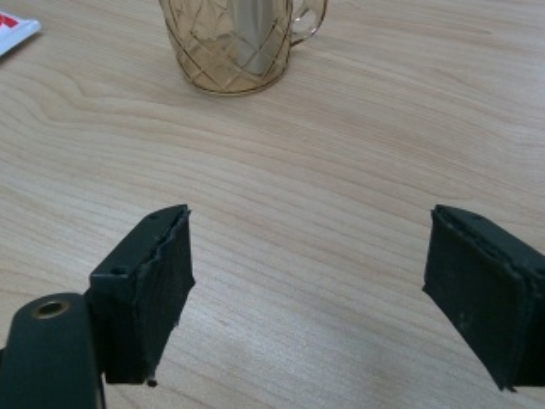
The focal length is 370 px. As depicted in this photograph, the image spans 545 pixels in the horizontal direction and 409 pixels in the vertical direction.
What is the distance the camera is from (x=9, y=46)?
0.253 meters

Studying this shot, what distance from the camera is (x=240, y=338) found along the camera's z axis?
0.137 meters

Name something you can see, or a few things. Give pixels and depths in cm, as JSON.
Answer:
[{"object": "mug", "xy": [240, 43], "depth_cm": 20.1}]

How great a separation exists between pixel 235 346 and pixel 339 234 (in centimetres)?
6.4

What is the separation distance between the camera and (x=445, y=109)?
0.680ft

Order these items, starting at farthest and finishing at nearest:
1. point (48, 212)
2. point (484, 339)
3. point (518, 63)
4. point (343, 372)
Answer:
point (518, 63) > point (48, 212) > point (343, 372) > point (484, 339)

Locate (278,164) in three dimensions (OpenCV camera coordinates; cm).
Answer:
(0.3, -2.0, 18.7)

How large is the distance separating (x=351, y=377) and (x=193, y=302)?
0.214 feet

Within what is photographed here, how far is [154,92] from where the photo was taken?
22.6 centimetres

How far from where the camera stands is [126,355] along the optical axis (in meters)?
0.071

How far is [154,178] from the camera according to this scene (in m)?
0.186

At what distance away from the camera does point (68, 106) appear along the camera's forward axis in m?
0.222

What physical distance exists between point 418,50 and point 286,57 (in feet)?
0.292

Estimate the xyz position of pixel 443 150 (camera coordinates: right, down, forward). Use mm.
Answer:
(88, -28, 189)

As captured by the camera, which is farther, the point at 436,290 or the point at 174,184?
the point at 174,184

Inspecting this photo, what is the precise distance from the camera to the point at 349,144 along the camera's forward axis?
19.4cm

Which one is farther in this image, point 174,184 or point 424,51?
point 424,51

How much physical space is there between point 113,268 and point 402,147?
0.529 ft
